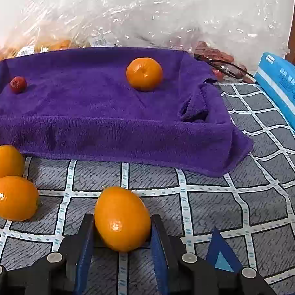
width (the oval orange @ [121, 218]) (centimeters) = 3
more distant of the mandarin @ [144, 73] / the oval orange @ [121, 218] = mandarin
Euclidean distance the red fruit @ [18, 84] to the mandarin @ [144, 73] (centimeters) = 17
